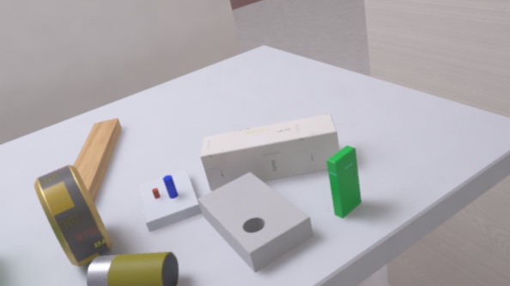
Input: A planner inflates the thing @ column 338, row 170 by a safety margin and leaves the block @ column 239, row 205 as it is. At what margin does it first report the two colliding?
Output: 30 millimeters
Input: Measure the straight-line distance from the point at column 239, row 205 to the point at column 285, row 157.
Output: 78 millimeters
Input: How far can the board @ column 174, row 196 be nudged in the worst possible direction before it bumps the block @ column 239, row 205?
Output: 5 millimeters
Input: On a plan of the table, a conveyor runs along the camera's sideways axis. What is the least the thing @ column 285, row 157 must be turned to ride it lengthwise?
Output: 1 deg
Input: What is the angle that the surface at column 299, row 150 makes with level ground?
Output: 90 deg
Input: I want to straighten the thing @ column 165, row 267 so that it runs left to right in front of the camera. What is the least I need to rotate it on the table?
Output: 8 deg
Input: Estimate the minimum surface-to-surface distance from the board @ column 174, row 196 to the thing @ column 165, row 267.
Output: 54 millimeters
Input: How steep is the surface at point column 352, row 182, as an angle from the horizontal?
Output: 90 deg
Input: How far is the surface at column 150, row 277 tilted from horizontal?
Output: 50 deg
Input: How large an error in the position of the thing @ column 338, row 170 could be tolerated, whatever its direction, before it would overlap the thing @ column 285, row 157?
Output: 55 millimeters
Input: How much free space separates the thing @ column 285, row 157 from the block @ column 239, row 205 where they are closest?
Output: 10 millimeters
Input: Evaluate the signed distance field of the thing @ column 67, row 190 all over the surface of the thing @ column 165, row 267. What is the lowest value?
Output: 11 millimeters
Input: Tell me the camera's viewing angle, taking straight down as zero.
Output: 61 deg
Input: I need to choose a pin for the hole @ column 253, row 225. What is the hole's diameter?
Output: 19 millimeters
